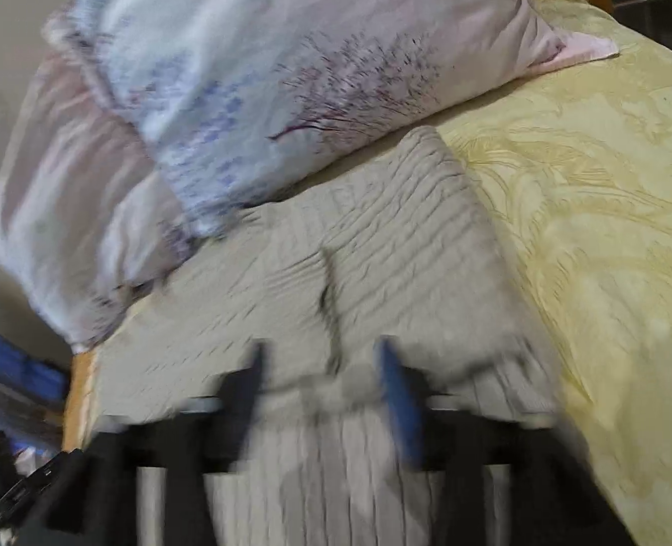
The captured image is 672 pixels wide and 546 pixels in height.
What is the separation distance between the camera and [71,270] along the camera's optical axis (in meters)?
0.334

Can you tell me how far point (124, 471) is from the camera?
51 mm

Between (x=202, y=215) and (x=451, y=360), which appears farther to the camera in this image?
(x=202, y=215)

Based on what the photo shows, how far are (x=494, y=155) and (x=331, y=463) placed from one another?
8.03 inches

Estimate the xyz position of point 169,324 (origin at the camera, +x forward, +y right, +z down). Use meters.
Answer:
(0.302, -0.183, 0.058)

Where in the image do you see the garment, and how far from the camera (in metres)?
(374,252), 0.182 metres

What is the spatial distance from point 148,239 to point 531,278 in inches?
14.86

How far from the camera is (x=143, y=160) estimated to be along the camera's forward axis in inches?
11.53

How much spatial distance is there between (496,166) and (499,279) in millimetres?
93

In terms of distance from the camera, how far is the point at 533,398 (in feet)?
0.307

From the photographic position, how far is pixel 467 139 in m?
0.192

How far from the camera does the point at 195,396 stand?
0.717 feet

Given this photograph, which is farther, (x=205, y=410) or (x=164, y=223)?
(x=164, y=223)

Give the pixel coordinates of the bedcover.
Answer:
(600,242)

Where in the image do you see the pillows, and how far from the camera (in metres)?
(274, 67), 0.183 metres

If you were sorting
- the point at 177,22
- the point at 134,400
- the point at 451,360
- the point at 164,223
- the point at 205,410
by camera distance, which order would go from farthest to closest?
the point at 164,223, the point at 134,400, the point at 177,22, the point at 451,360, the point at 205,410

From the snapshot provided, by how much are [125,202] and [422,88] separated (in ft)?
1.127

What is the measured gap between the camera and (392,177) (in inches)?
7.27

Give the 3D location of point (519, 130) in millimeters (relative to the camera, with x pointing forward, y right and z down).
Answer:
(169, 126, -96)

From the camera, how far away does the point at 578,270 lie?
0.114 meters
